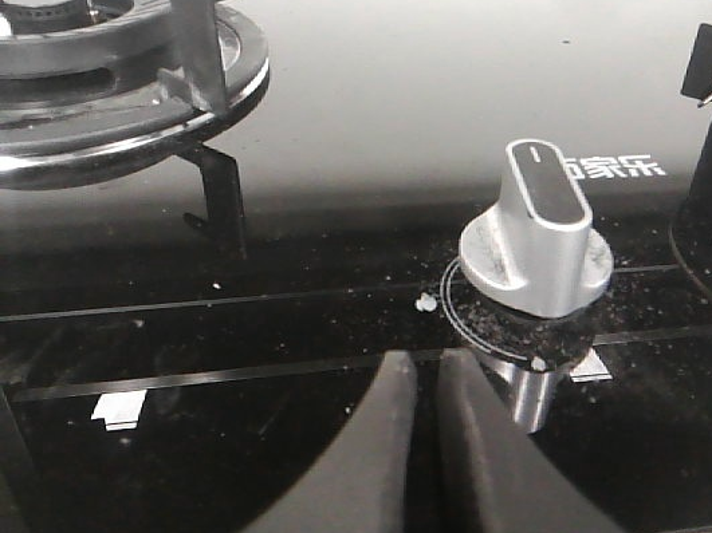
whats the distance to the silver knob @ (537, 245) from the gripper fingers Roughly 63 millimetres.
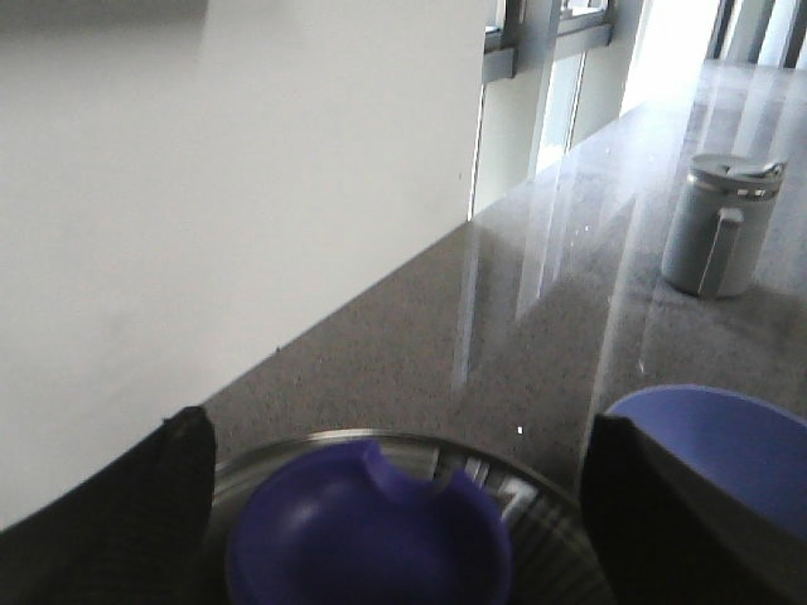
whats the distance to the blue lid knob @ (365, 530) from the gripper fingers Roughly 86 millimetres.
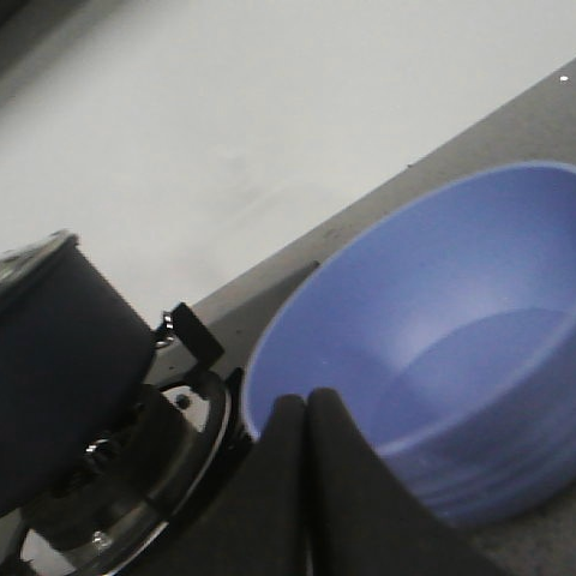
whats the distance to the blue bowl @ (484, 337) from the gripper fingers Roughly 173 millimetres.
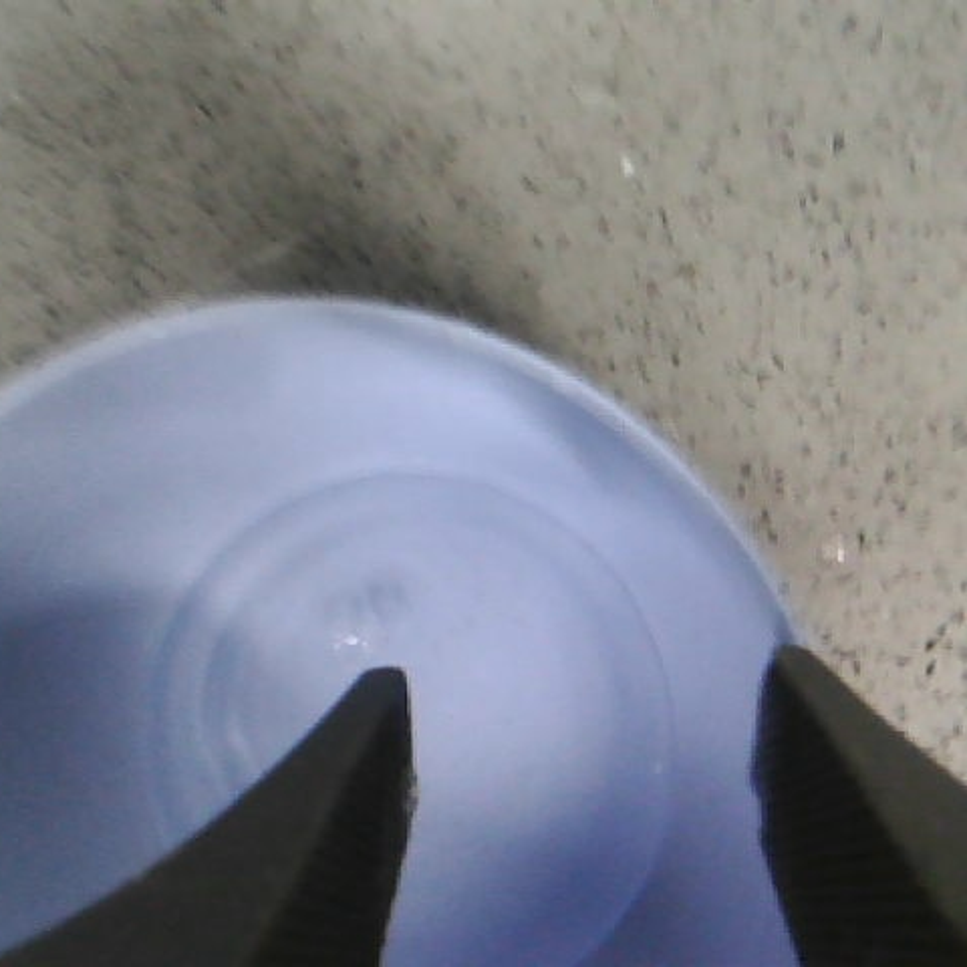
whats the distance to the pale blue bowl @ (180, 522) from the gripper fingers Roughly 108 millimetres.
